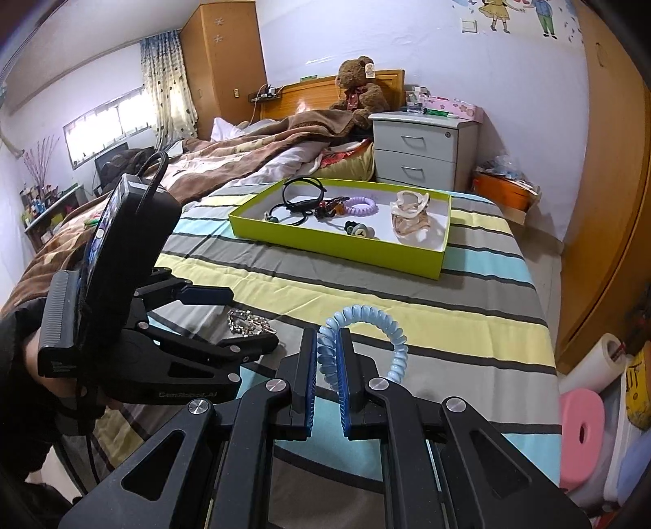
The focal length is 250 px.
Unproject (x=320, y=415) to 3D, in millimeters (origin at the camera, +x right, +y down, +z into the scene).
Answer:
(-2, 94, 146)

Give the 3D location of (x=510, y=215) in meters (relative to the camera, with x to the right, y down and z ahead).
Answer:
(0.841, -0.261, 0.879)

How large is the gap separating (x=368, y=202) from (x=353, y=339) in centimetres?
23.6

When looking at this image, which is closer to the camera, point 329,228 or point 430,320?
point 430,320

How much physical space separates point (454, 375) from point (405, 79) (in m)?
1.570

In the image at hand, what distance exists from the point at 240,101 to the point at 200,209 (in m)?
2.027

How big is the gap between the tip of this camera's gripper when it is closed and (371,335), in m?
0.074

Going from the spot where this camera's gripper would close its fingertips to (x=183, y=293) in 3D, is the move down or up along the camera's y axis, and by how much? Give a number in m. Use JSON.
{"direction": "up", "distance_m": 0.020}

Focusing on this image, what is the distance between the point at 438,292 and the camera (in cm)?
21.5

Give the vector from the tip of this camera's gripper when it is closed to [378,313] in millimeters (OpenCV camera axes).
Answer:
(29, -14, 7)

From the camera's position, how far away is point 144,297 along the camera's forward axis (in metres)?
0.150

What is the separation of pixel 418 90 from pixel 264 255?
1.377 meters

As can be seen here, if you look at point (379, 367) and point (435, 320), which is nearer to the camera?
point (379, 367)

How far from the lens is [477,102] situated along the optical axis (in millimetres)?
887

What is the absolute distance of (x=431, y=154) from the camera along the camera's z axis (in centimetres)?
85.6

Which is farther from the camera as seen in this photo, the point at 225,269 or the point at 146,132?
the point at 146,132

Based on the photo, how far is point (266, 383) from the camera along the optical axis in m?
0.079

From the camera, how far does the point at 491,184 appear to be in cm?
91.8

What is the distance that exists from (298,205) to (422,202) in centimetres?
17.9

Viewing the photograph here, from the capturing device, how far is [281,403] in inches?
2.91

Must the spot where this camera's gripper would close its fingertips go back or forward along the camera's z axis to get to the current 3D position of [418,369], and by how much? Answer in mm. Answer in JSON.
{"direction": "forward", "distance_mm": 32}

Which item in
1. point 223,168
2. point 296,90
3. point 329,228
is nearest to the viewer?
point 329,228

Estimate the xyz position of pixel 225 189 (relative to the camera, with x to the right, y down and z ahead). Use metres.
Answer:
(-0.233, -0.199, 0.537)

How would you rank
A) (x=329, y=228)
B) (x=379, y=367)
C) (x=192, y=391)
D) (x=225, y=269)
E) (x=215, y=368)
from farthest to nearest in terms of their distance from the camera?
(x=329, y=228) > (x=225, y=269) > (x=379, y=367) > (x=215, y=368) > (x=192, y=391)

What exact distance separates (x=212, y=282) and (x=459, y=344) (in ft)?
0.841

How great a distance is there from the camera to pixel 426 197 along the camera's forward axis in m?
0.271

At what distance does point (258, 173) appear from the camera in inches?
29.16
